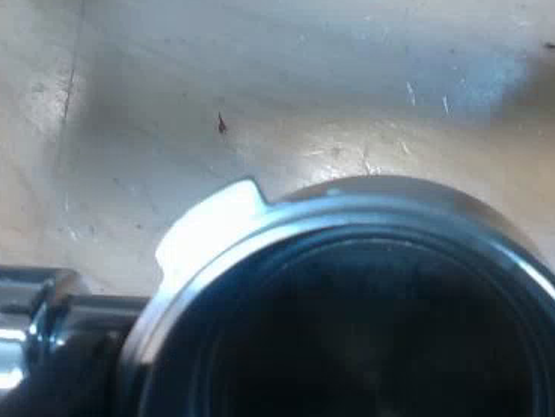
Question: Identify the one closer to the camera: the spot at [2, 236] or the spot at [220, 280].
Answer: The spot at [220, 280].

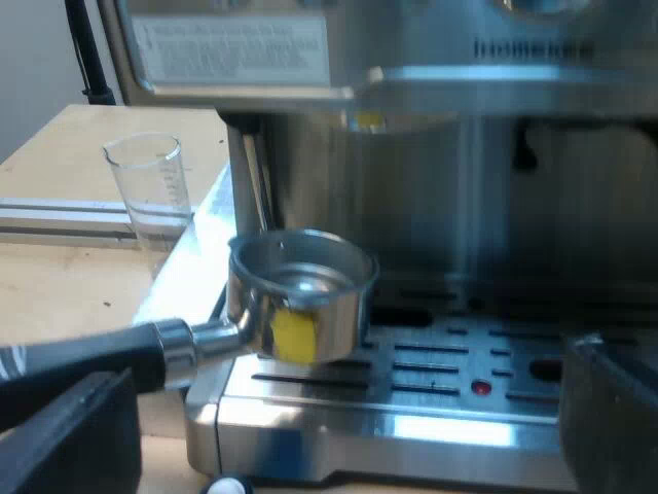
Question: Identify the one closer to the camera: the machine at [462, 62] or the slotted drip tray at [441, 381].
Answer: The machine.

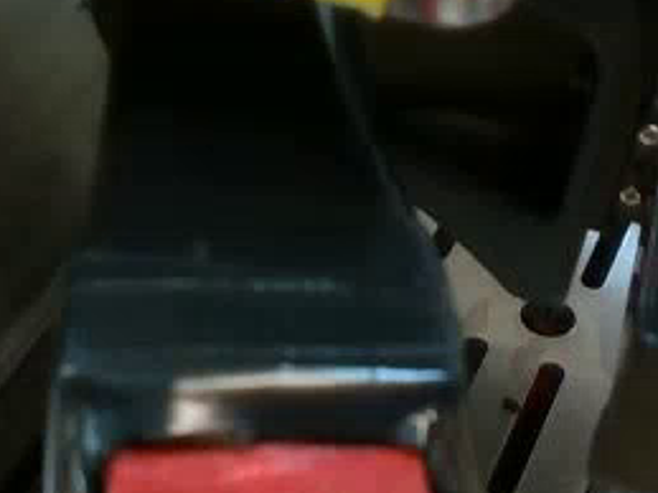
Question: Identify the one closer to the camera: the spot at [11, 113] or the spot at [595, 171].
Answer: The spot at [595, 171].

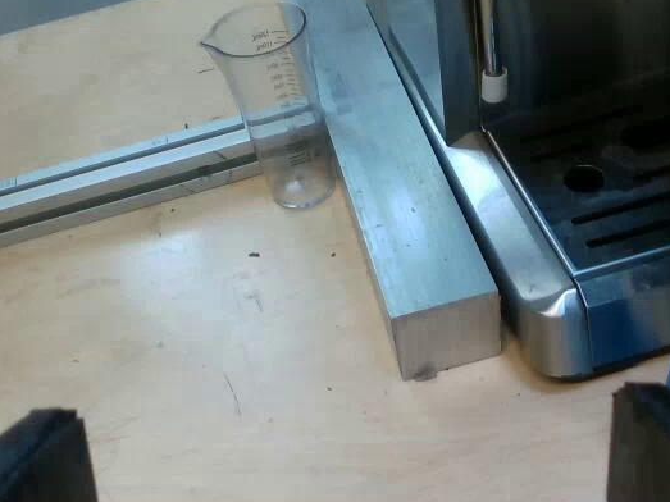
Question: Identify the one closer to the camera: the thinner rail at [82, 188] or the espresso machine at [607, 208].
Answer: The espresso machine.

